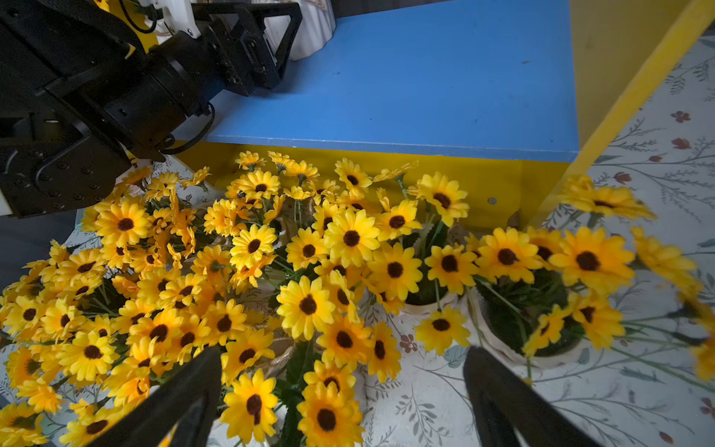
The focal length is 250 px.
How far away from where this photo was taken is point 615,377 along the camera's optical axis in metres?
0.23

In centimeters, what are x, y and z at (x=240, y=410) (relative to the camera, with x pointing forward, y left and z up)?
(15.5, 6.6, -11.1)

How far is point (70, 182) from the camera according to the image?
20.8cm

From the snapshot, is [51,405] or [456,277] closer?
[456,277]

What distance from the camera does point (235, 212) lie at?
0.25m

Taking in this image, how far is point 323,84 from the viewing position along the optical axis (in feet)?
0.95

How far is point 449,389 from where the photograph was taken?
0.26 meters

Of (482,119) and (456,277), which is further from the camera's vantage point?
(482,119)

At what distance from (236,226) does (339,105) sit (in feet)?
0.53

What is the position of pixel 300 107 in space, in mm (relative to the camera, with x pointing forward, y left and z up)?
(285, 53, 119)

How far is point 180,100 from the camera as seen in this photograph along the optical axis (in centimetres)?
24.8

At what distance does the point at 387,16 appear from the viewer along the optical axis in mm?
309

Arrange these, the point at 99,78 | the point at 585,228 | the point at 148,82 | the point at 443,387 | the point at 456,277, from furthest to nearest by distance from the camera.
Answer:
the point at 443,387 > the point at 148,82 > the point at 99,78 > the point at 456,277 > the point at 585,228

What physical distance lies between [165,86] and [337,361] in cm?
27.1

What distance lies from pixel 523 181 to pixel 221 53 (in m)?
0.36

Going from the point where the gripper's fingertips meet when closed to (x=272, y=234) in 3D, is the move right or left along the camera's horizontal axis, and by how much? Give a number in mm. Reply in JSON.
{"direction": "left", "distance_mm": 60}

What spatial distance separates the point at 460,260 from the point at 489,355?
105mm

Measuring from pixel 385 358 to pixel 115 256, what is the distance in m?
0.27

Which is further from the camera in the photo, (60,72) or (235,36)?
(235,36)

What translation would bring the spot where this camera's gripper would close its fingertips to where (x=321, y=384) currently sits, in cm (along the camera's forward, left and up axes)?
(6.7, 1.7, -4.9)

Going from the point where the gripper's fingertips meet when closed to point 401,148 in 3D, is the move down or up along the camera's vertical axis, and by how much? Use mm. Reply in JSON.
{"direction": "up", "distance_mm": 110}

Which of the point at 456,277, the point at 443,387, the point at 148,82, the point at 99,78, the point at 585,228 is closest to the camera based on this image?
the point at 585,228

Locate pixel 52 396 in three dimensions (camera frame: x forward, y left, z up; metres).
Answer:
(0.205, 0.241, -0.136)

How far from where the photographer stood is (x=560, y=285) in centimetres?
16.4

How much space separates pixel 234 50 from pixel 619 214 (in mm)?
316

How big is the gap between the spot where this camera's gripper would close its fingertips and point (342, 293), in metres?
0.08

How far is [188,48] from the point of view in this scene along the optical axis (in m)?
0.24
